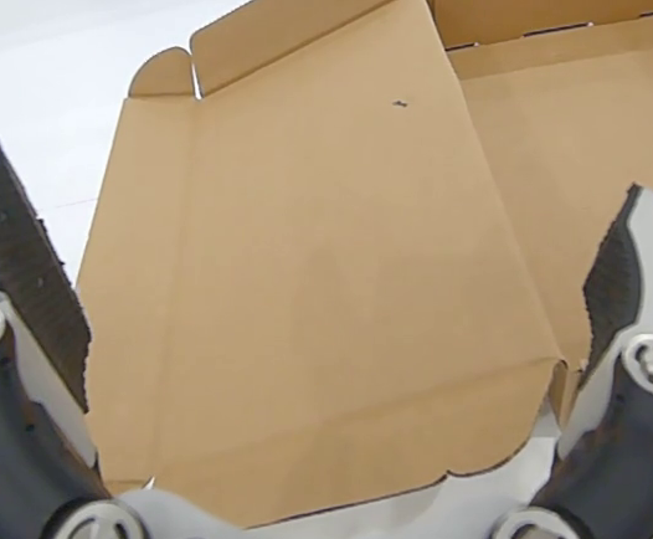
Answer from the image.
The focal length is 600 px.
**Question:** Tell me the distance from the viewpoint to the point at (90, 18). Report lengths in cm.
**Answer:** 197.0 cm.

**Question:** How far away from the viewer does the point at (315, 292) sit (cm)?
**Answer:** 32.3 cm.

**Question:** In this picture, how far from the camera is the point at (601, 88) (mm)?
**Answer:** 421 mm.

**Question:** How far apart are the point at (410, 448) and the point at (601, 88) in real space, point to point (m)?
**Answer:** 0.312 m.

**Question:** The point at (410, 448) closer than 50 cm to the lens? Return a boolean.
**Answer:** True

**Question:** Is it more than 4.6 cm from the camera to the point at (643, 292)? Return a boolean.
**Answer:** True

